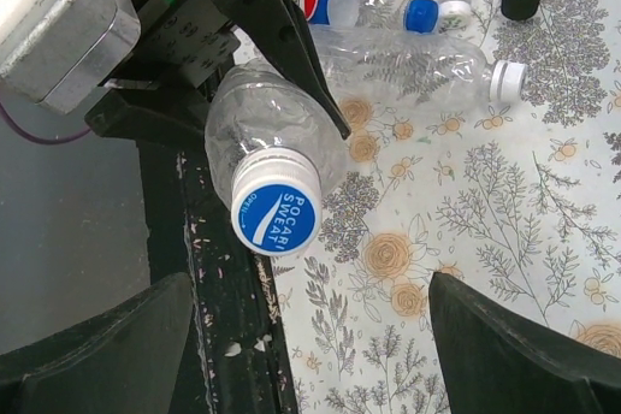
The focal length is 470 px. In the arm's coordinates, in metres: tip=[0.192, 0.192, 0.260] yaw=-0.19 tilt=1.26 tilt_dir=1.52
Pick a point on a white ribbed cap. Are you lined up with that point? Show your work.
White ribbed cap: at (274, 190)
Where the gripper would land if lowered vertically: (440, 351)
Error right in the picture ≈ -0.005 m
Error up in the picture ≈ 0.026 m
Picture right, in the arm's axes = (cos(yaw), sin(yaw)) = (cos(-0.19), sin(-0.19)) = (0.982, -0.189)
Picture up, in the arm's axes = (-sin(yaw), cos(yaw)) = (0.189, 0.982)
Move = error right × picture right + error up × picture up = -0.005 × (0.982, -0.189) + 0.026 × (0.189, 0.982) = (0.000, 0.026) m
Goal = tip + move = (0.192, 0.192) + (0.000, 0.026) = (0.192, 0.218) m
Length of the move = √(0.000² + 0.026²) = 0.026 m
Lined up (within 0.02 m)? 0.026 ≥ 0.02, so no
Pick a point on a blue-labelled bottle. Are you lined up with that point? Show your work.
Blue-labelled bottle: at (274, 146)
Where the gripper would land if lowered vertically: (440, 351)
Error right in the picture ≈ -0.014 m
Error up in the picture ≈ 0.052 m
Picture right, in the arm's axes = (cos(yaw), sin(yaw)) = (cos(-0.19), sin(-0.19)) = (0.982, -0.189)
Picture up, in the arm's axes = (-sin(yaw), cos(yaw)) = (0.189, 0.982)
Move = error right × picture right + error up × picture up = -0.014 × (0.982, -0.189) + 0.052 × (0.189, 0.982) = (-0.004, 0.054) m
Goal = tip + move = (0.192, 0.192) + (-0.004, 0.054) = (0.188, 0.246) m
Length of the move = √((-0.004)² + 0.054²) = 0.054 m
Lined up (within 0.02 m)? 0.054 ≥ 0.02, so no
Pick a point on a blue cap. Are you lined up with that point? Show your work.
Blue cap: at (423, 12)
Where the gripper would land if lowered vertically: (440, 351)
Error right in the picture ≈ 0.019 m, after correcting for the viewing angle (in raw pixels, the point is left of the landing spot)
Error up in the picture ≈ 0.279 m
Picture right, in the arm's axes = (cos(yaw), sin(yaw)) = (cos(-0.19), sin(-0.19)) = (0.982, -0.189)
Picture up, in the arm's axes = (-sin(yaw), cos(yaw)) = (0.189, 0.982)
Move = error right × picture right + error up × picture up = 0.019 × (0.982, -0.189) + 0.279 × (0.189, 0.982) = (0.071, 0.270) m
Goal = tip + move = (0.192, 0.192) + (0.071, 0.270) = (0.263, 0.462) m
Length of the move = √(0.071² + 0.270²) = 0.279 m
Lined up (within 0.02 m)? 0.279 ≥ 0.02, so no
